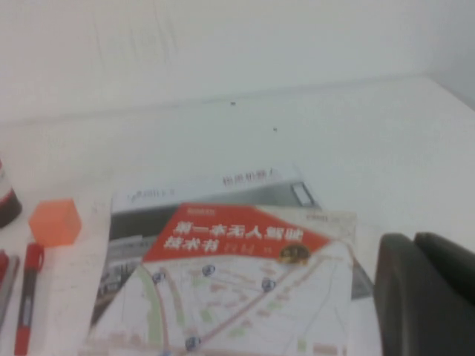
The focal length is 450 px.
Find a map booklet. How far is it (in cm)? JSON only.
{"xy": [234, 279], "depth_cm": 35.4}
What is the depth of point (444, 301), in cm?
6.7
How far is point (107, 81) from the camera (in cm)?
78.4
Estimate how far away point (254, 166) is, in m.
0.564
